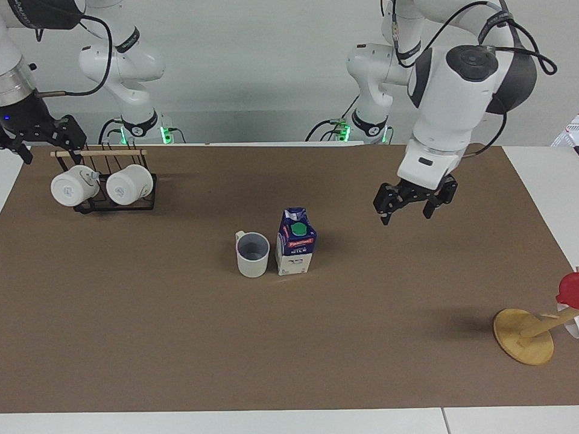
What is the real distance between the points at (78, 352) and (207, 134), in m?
1.407
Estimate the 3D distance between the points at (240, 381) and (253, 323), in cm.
13.2
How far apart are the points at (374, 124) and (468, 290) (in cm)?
62.9
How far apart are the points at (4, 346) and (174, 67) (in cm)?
130.5
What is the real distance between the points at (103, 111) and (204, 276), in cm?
129.6
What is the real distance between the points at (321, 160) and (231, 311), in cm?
58.9
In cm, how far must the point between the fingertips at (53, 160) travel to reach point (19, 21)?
25.3
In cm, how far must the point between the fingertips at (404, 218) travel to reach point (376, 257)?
25.9
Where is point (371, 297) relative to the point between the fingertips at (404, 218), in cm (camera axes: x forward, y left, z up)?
17.3, 1.7, -20.1
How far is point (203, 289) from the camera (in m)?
0.937
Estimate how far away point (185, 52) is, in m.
1.624
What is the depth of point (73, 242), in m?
1.013
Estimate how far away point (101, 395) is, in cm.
79.1
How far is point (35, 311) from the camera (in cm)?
89.5
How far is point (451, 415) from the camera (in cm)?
78.4
